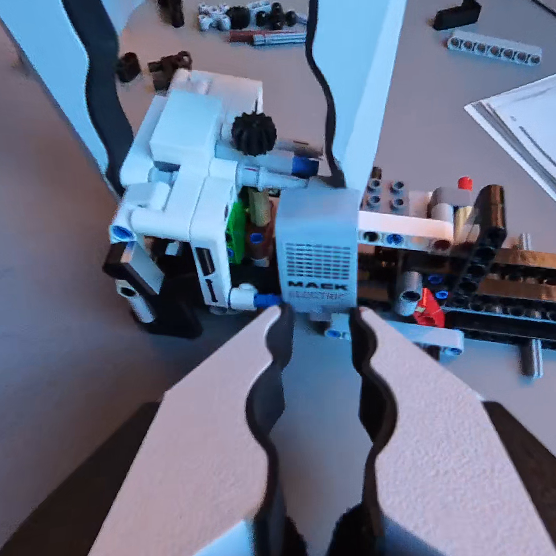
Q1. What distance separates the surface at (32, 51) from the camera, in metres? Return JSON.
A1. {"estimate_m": 0.129}

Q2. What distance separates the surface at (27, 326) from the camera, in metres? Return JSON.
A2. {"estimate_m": 0.193}

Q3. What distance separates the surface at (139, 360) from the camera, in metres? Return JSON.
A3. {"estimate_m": 0.182}

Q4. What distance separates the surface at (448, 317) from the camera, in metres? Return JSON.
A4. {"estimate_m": 0.180}

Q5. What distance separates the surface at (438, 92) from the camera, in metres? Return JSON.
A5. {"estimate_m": 0.274}

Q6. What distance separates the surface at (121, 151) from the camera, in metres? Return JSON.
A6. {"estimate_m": 0.149}

